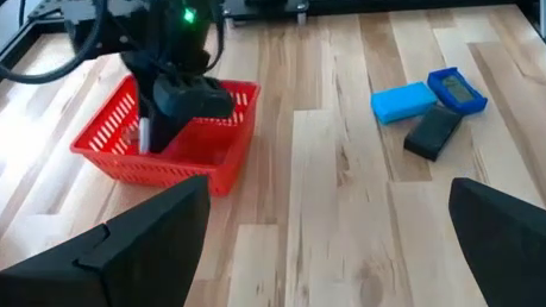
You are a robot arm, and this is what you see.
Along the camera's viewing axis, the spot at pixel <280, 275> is thirty-one centimetres out.
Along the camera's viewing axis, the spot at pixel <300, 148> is forty centimetres out.
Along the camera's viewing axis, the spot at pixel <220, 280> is thirty-two centimetres out.
